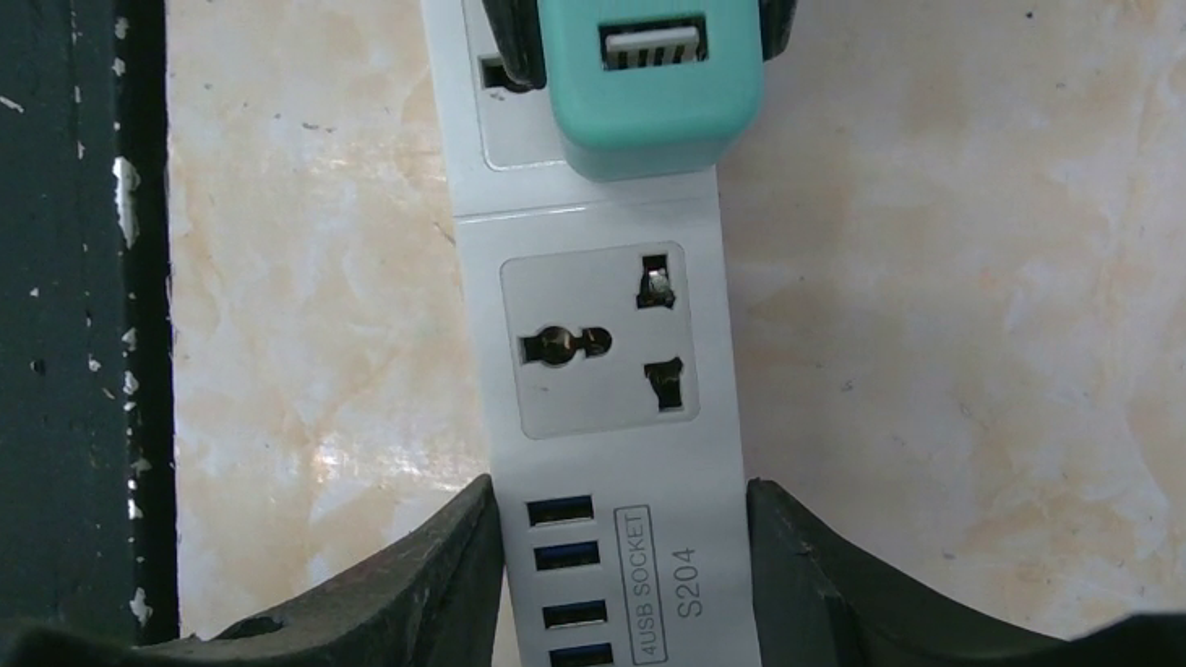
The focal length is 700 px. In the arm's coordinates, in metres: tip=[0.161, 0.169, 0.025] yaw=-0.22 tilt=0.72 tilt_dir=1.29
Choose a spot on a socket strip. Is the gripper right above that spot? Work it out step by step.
Socket strip: at (617, 477)
Where the gripper would land: (635, 490)
Offset right in the image ~ -0.004 m
Offset up in the image ~ 0.007 m
Image right, in the arm's axes = (cos(yaw), sin(yaw)) = (cos(-0.22), sin(-0.22)) = (0.976, -0.218)
Image up, in the arm's axes = (-sin(yaw), cos(yaw)) = (0.218, 0.976)
Move = offset right * image right + offset up * image up = -0.004 * (0.976, -0.218) + 0.007 * (0.218, 0.976) = (-0.002, 0.008) m
Goal = tip + move = (0.161, 0.169) + (-0.002, 0.008) = (0.159, 0.177) m
Distance to move = sqrt((-0.002)**2 + 0.008**2) = 0.008 m
Lined up (within 0.02 m)? 0.008 < 0.02, so yes
